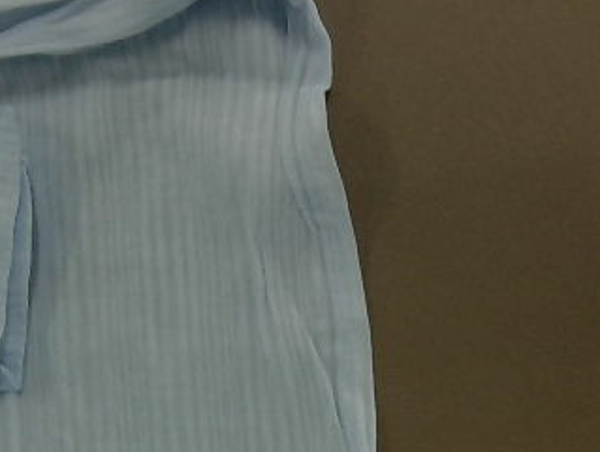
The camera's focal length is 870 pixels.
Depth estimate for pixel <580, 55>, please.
0.297 meters.
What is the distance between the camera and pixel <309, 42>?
0.305 meters.
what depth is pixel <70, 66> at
0.316 meters.
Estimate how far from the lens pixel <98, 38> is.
0.305 meters.
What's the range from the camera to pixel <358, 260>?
0.299 meters.
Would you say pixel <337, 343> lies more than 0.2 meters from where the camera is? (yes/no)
Yes.
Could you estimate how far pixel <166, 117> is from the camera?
0.310 meters.
